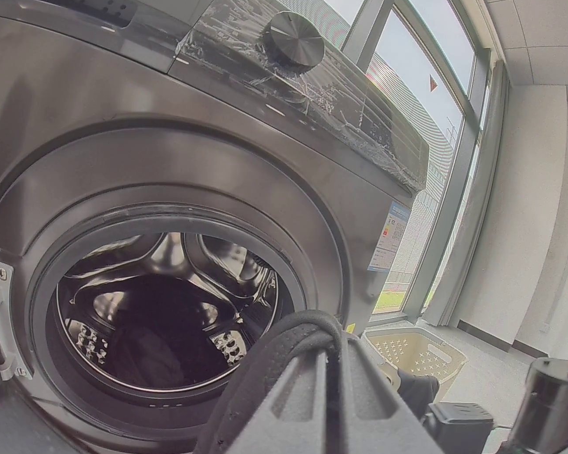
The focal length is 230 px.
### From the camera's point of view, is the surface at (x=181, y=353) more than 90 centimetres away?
no

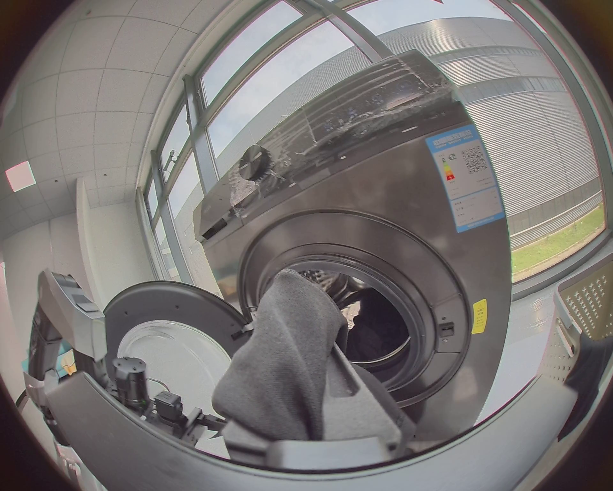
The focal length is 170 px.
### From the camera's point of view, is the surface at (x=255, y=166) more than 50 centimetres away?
no

